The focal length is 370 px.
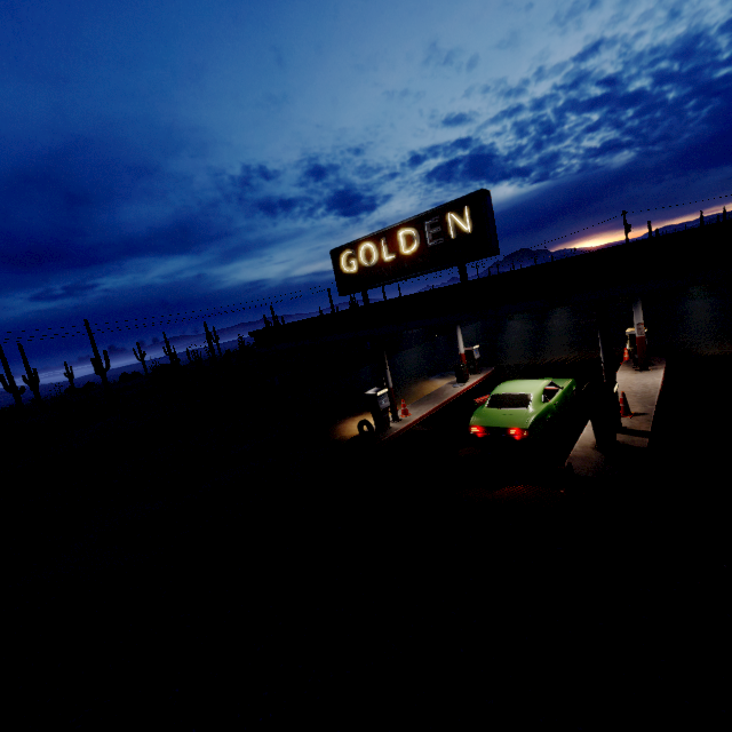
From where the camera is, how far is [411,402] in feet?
57.6

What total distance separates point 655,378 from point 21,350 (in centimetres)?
7618

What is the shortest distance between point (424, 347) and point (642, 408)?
22.6m

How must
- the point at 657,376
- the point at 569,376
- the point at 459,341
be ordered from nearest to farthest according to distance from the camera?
1. the point at 657,376
2. the point at 569,376
3. the point at 459,341

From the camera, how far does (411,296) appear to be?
816 centimetres

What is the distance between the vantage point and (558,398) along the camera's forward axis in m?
11.0

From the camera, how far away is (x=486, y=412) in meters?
10.7

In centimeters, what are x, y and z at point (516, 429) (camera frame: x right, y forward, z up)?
(395, 960, -167)

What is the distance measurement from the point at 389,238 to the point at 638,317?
10315 millimetres

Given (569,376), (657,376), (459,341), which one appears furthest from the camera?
(459,341)

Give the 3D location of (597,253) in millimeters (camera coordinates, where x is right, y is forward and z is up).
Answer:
(3636, 5746, 1769)

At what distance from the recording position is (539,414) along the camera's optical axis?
9789mm

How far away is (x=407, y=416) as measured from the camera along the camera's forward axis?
581 inches

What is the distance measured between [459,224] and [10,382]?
59.4 meters

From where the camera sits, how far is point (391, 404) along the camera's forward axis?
1434 cm

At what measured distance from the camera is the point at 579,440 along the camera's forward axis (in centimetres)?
960

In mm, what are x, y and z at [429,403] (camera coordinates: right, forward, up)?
(2786, 16062, -1631)

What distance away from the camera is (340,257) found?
1205 centimetres

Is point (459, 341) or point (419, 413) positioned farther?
point (459, 341)

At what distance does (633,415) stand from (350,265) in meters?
9.43

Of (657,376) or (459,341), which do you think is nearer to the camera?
(657,376)

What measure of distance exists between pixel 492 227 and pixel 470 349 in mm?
10870
